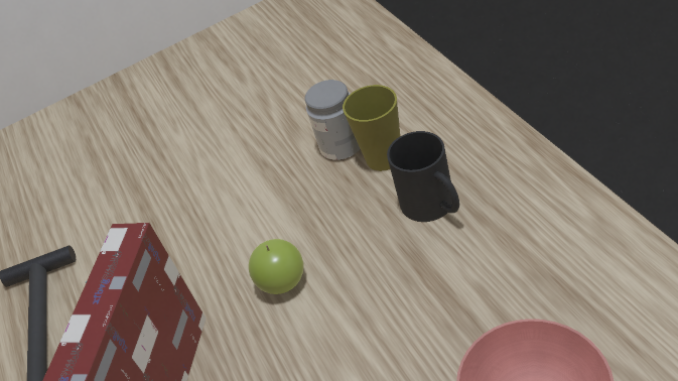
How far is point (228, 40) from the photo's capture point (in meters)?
1.536

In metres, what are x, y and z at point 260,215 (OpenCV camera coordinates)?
(-0.117, 0.037, 1.189)

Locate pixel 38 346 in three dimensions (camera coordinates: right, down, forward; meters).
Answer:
(-0.408, 0.211, 1.081)

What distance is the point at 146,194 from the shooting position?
4.205 ft

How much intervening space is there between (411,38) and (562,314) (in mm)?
623

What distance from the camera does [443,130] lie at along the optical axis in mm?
1224

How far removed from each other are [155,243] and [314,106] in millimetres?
334

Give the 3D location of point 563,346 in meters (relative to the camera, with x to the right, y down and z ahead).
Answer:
(0.249, 0.172, 0.899)

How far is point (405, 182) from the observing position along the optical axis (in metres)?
1.059

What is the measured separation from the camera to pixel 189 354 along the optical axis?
1026 millimetres

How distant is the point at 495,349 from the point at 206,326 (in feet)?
1.270

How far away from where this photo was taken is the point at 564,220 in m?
1.055

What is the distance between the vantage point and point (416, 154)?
1.116 meters

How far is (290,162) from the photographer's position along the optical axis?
1.254 meters

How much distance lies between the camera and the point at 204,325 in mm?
1070

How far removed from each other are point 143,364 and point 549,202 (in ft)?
1.850
